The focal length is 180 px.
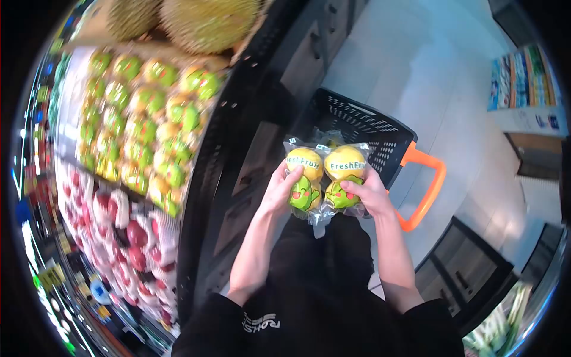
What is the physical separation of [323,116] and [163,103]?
3.125ft

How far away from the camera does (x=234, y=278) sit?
343 mm

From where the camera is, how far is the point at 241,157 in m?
0.570

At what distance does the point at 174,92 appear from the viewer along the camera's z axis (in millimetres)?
332

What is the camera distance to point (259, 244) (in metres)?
0.364

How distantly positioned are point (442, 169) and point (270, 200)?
0.454 metres

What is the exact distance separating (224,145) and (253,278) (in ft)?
1.120

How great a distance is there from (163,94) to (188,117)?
11.5 cm

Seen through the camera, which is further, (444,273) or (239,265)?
(444,273)

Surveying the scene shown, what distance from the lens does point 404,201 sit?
1171 millimetres

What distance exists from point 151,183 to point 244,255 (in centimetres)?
32.0

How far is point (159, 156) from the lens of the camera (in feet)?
1.183

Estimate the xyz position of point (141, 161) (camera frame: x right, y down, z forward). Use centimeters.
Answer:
(-40.7, -5.5, 36.1)

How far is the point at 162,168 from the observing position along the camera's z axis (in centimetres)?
37.3

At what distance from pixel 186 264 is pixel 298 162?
58.5 centimetres

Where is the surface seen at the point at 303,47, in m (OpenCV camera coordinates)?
(0.034, -0.469, 0.513)

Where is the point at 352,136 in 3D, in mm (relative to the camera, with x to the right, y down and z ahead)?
(375, -288, 1102)

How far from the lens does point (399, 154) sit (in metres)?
0.621

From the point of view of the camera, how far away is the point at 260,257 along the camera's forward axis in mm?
358
